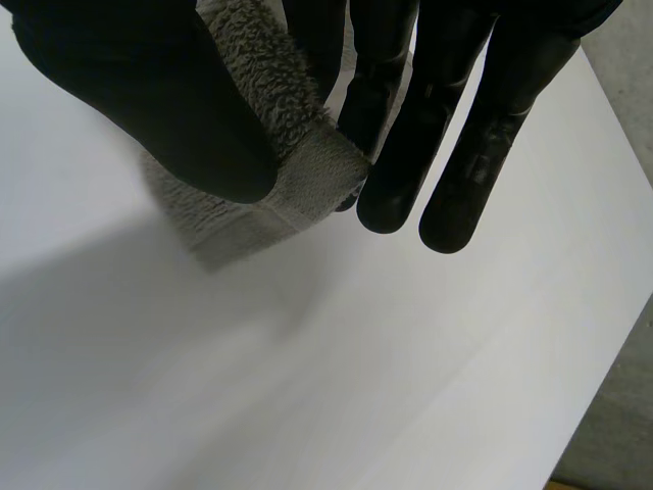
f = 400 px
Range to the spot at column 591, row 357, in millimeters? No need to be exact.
roughly 410mm

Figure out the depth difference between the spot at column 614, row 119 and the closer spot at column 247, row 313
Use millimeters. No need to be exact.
roughly 396mm

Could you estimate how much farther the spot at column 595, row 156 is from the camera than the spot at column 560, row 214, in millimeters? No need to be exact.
roughly 101mm

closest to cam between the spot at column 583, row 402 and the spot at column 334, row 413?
the spot at column 334, row 413

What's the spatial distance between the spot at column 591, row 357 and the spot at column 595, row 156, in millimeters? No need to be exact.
roughly 284mm

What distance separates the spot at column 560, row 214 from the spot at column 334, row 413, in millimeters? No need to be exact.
roughly 350mm

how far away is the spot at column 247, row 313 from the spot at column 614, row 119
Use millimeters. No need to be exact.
roughly 669mm

